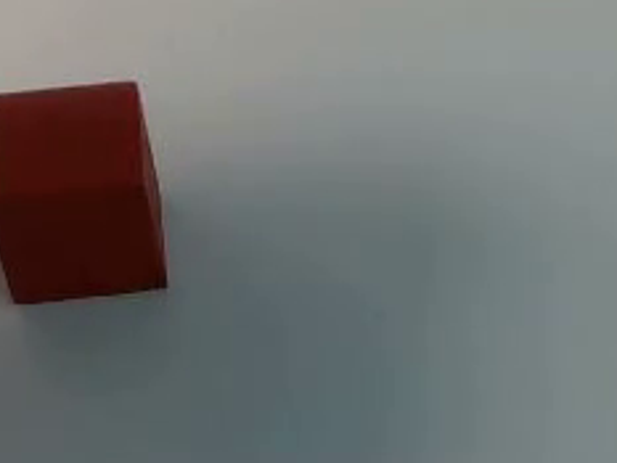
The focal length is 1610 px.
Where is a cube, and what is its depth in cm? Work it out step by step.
Position in the image: (70, 194)
Edge pixels: (60, 91), (81, 293)
Size in pixels = sqrt((81 - 60)^2 + (293 - 91)^2) = 203 px
True size: about 6.4 cm
Distance = focal length * true size / size in pixels = 1610 * 6.4 / 203 = 50.8 cm
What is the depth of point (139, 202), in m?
0.495
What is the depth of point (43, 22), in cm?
62.3
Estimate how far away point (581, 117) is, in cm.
58.5
